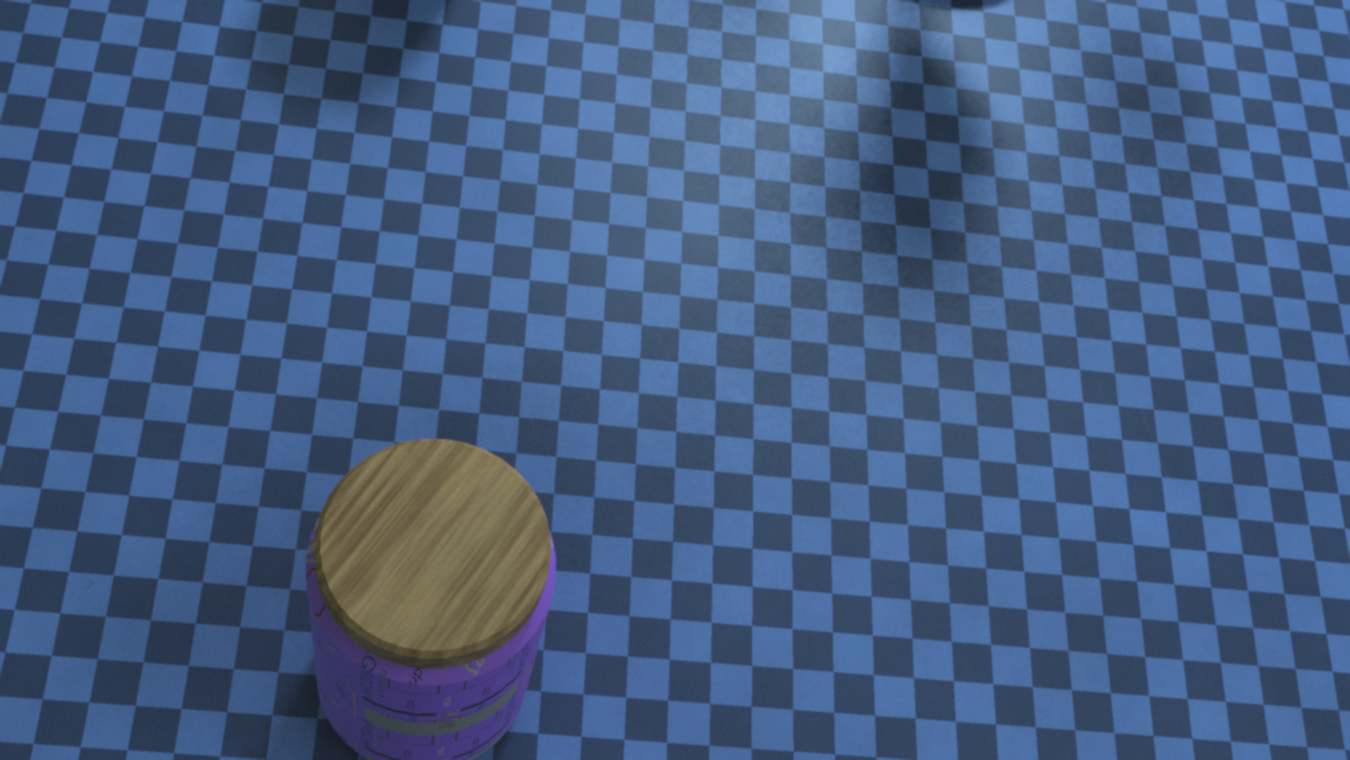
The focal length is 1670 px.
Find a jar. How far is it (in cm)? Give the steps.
Location: (427, 600)
Endpoints: (309, 599), (551, 599)
Size in the image = 551 - 309 = 242 px
Real size ≈ 8.0 cm
Depth = focal length · real size / size in the image = 1670 · 8.0 / 242 = 55.2 cm
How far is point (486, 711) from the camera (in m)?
0.599
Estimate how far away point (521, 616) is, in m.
0.543
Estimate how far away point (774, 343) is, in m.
0.771
